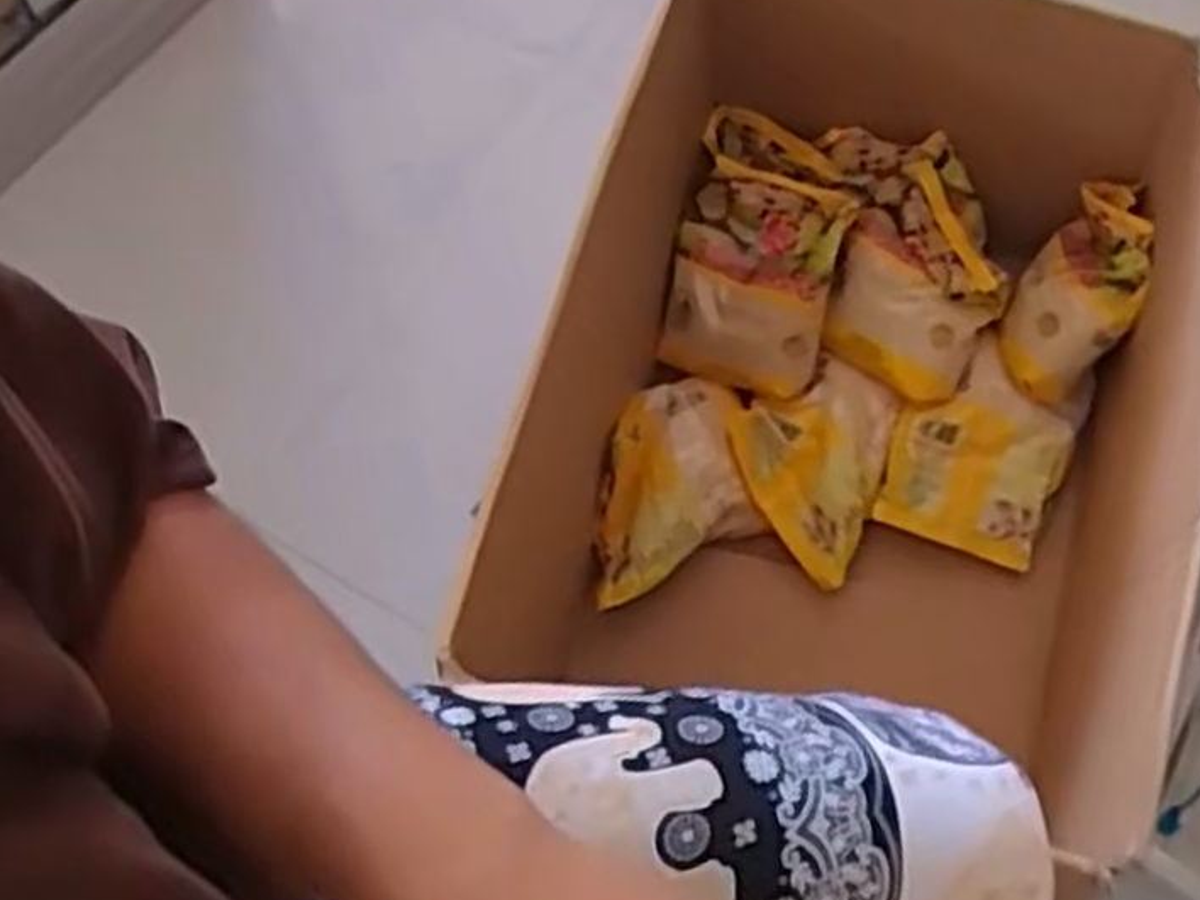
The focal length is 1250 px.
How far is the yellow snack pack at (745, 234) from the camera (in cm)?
111.7
